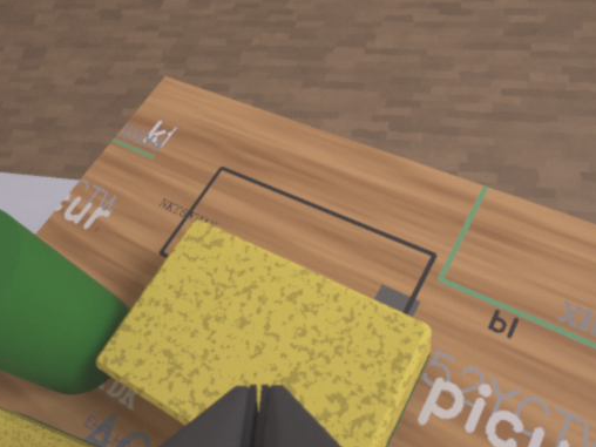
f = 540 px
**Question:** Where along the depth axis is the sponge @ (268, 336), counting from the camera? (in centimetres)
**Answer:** approximately 18.8 cm

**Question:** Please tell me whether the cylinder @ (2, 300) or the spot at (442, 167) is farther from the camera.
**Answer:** the spot at (442, 167)

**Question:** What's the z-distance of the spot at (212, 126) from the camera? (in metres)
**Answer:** approximately 0.279 m

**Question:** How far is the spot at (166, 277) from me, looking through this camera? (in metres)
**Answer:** approximately 0.207 m

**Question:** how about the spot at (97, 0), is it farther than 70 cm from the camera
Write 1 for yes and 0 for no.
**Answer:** 1

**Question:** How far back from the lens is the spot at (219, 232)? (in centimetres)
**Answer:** approximately 21.2 cm

